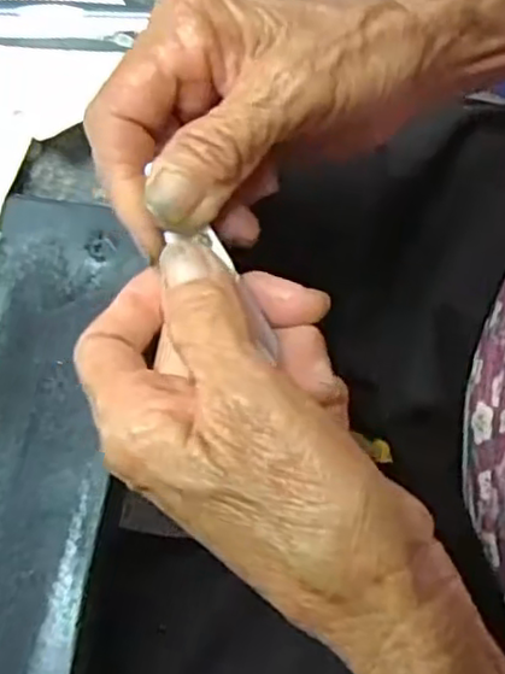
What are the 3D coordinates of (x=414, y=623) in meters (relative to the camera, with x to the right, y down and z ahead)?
(0.033, 0.059, 0.168)

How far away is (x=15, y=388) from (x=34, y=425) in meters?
0.014

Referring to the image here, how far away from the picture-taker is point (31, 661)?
22.1cm

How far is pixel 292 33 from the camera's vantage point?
0.212 m

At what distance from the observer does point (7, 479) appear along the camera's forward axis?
23.5cm

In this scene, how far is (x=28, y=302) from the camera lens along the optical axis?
9.98 inches

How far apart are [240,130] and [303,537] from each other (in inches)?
4.25

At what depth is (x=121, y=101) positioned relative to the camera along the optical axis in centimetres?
20.8

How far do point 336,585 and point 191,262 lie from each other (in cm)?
8.8

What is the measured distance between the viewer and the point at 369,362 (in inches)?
14.69

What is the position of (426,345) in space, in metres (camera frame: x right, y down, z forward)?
(0.081, 0.003, 0.371)

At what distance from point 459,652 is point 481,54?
0.182m

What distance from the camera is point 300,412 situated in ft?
0.575

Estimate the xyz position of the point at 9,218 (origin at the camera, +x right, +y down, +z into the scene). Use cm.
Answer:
(-8.4, -4.1, 26.1)

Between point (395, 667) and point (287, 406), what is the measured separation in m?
0.059

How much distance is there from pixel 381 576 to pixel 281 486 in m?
0.027

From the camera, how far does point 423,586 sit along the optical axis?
0.175 meters

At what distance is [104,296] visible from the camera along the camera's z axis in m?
0.258
